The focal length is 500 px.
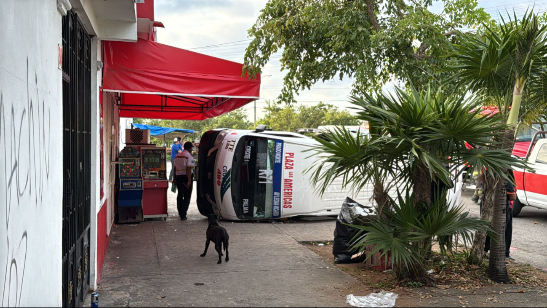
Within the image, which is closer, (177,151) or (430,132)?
(430,132)

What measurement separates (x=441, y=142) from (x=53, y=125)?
4.31m

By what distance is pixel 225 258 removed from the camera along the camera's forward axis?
7.60 m

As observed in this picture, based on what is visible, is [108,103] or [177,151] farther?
[177,151]

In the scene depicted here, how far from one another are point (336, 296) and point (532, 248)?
5.45 m

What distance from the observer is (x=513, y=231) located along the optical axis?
36.8 ft

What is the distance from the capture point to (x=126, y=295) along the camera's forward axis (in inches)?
223

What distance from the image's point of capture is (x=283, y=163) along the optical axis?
427 inches

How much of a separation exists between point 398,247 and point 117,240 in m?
5.19

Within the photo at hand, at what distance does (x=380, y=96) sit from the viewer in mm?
6188

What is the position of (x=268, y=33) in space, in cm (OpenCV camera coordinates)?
(-10, -250, 1026)

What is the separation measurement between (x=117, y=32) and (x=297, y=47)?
5.51 m

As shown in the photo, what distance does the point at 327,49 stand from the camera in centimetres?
1083

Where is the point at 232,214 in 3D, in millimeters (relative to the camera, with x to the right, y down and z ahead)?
(-892, 1325, 10852)

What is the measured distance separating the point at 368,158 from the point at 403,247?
112cm

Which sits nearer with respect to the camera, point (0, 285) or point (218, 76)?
point (0, 285)

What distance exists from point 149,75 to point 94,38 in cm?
107

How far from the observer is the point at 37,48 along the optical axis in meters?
2.97

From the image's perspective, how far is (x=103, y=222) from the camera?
6.60 meters

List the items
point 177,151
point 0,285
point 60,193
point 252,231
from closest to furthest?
point 0,285 < point 60,193 < point 252,231 < point 177,151

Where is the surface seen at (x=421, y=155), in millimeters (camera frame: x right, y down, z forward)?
(1646, 19, 5531)

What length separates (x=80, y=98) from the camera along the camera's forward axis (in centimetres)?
504

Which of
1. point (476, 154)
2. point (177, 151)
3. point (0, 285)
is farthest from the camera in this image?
point (177, 151)
